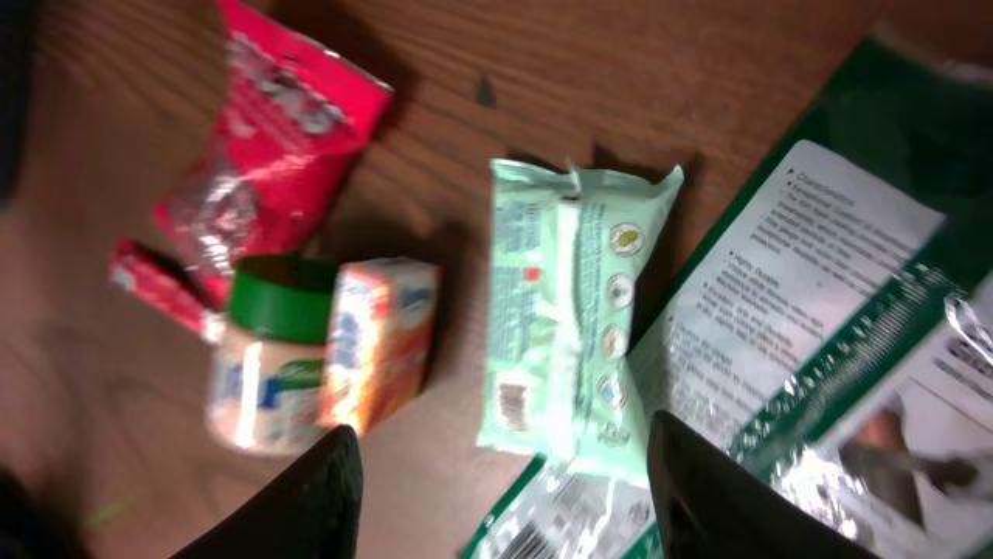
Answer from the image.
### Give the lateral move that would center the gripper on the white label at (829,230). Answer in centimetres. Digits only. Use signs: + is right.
11.8

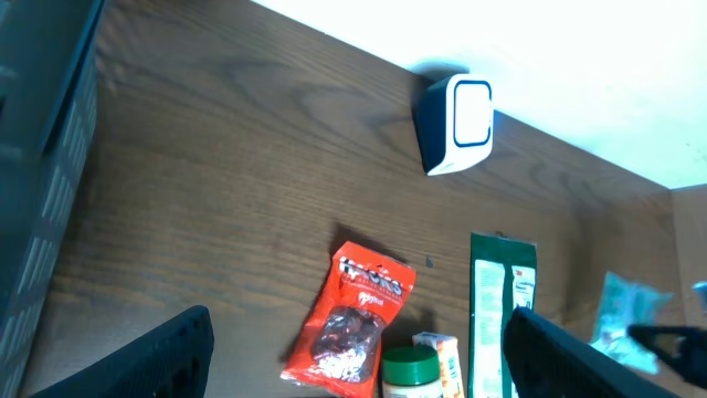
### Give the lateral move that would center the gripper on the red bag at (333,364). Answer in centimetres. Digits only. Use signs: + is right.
-2.4

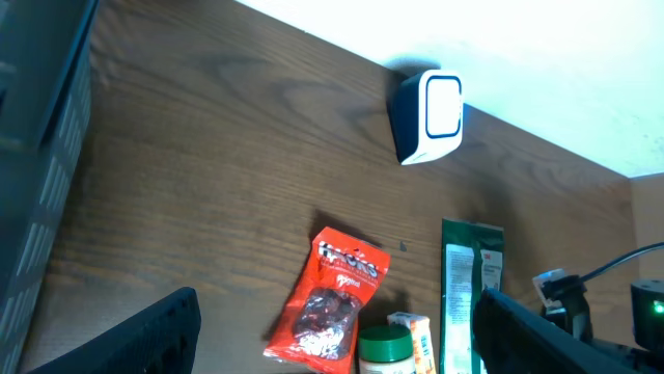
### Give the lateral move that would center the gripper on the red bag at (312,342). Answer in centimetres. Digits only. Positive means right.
-2.4

